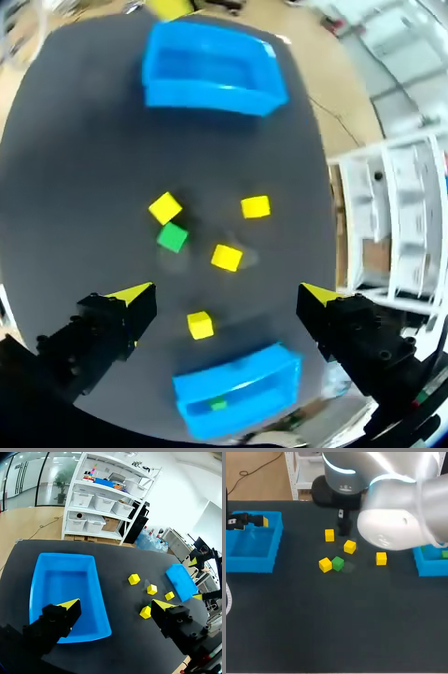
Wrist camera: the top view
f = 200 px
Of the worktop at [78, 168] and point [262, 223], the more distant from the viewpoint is point [262, 223].
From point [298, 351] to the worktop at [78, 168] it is 0.540 m.
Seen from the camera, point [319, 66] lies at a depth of 1.405 m.
